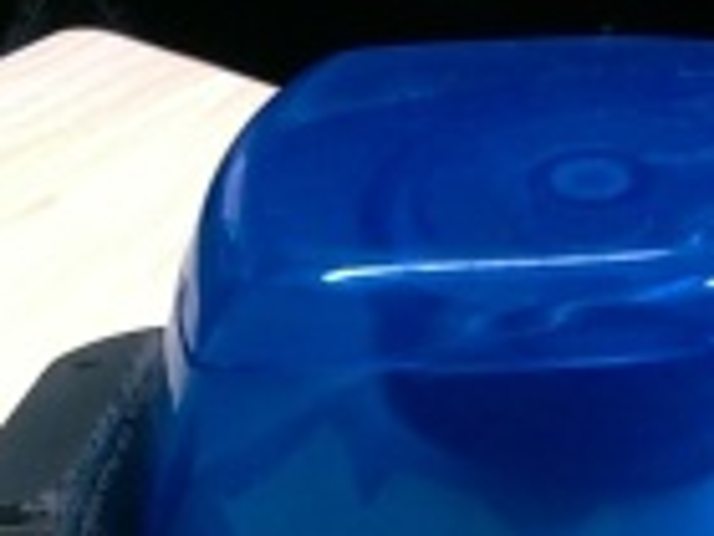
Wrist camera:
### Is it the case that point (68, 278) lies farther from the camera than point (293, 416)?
Yes

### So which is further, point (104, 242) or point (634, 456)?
point (104, 242)

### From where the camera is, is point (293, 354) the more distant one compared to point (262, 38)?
No

